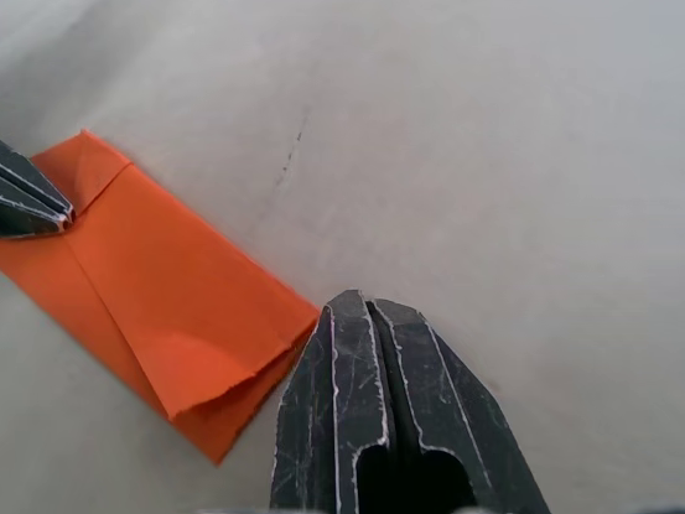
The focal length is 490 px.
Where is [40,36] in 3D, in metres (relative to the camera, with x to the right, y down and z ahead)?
(-0.111, -0.081, 0.174)

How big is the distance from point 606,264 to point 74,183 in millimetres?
140

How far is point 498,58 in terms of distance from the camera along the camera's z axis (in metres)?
0.130

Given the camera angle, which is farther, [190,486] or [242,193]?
[242,193]

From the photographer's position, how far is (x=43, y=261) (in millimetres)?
127

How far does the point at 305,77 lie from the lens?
14.0 centimetres

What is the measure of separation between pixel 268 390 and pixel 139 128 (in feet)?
0.309

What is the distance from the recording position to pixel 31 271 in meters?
0.126

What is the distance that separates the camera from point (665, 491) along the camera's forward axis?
3.07 inches

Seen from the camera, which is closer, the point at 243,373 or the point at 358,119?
the point at 243,373

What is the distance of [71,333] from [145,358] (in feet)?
0.081

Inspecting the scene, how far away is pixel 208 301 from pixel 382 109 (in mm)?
68

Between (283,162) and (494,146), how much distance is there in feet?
0.178

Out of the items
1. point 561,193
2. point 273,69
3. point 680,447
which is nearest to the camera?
point 680,447

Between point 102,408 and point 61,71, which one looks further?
point 61,71

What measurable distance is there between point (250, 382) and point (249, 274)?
24 mm

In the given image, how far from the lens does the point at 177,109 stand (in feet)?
0.473

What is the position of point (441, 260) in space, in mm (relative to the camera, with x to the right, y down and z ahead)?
(22, 1, 108)

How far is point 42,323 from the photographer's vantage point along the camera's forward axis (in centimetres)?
11.7

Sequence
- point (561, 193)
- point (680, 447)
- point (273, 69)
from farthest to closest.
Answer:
point (273, 69), point (561, 193), point (680, 447)

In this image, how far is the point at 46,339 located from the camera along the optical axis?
4.50 inches

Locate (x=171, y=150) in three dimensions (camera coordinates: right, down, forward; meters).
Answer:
(-0.049, -0.031, 0.138)

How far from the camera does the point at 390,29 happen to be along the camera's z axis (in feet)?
0.467
